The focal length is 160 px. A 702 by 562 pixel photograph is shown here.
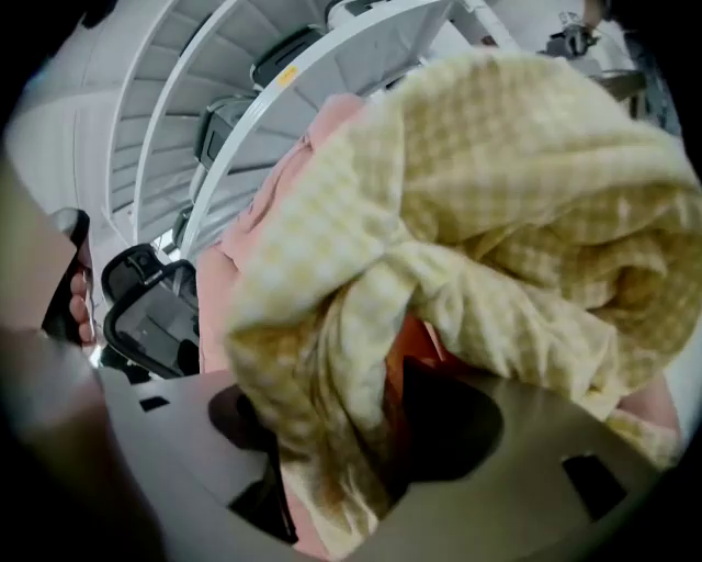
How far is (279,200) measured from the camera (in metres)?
0.333

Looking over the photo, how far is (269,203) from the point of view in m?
0.342

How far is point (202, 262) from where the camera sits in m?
0.423

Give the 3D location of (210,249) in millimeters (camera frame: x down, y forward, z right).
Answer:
(-93, 439, -460)

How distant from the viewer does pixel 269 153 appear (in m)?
0.517

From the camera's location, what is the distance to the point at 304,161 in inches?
12.43

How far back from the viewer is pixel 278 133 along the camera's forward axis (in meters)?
0.445

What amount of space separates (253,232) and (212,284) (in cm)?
20.3

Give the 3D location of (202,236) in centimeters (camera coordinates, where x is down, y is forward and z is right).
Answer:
(-19.1, 59.6, -68.4)

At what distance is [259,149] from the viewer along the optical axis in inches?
17.55

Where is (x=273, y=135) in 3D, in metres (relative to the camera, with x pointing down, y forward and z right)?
(-0.493, 0.436, -0.269)

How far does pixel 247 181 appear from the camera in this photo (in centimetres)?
57.4

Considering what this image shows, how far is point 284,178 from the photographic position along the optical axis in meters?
0.326
